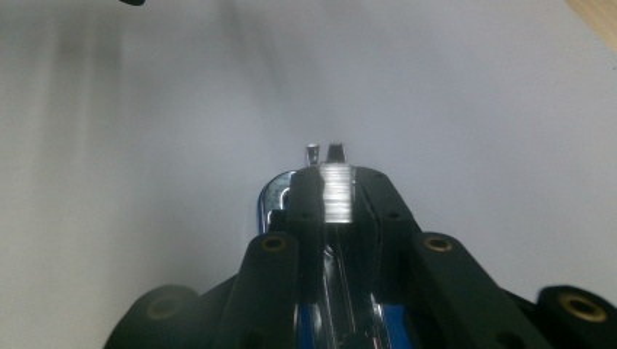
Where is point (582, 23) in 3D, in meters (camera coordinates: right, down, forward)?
(0.198, -0.108, 0.227)

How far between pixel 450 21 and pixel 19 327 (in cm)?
29.2

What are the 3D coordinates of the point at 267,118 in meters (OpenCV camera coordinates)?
(-0.023, -0.031, 0.177)

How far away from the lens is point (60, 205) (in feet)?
0.48

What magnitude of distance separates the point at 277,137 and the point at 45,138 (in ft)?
0.40

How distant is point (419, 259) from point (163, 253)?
0.375 ft

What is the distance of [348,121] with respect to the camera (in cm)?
17.8

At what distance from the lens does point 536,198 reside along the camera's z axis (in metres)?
0.16

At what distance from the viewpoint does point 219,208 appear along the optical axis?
0.15 meters

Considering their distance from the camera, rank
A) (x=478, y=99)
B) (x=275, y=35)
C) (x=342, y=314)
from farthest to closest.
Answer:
(x=275, y=35) > (x=478, y=99) > (x=342, y=314)

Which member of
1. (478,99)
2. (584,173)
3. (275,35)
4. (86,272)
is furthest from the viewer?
(275,35)

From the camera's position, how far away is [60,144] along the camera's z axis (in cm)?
16.4

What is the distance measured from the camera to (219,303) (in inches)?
2.39

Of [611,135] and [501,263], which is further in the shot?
[611,135]

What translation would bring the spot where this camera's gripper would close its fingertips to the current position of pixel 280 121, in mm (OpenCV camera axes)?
(-24, -36, 64)

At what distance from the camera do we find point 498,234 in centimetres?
14.6

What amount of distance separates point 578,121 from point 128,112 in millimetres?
257

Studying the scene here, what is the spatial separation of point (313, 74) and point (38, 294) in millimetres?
172

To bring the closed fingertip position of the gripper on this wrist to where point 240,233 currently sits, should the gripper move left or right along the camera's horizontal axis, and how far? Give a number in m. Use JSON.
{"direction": "left", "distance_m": 0.039}

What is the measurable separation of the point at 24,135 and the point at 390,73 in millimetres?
209

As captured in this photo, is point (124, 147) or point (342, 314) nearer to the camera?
point (342, 314)

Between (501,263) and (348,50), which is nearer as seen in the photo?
(501,263)

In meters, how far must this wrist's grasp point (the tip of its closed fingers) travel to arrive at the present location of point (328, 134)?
0.07

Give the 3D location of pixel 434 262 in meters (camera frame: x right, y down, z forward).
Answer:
(0.025, 0.017, 0.062)

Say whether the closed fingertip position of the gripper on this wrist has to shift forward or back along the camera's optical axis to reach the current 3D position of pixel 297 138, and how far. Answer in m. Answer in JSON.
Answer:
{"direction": "forward", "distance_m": 0.058}

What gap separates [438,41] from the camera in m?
0.21

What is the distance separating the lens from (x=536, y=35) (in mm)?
220
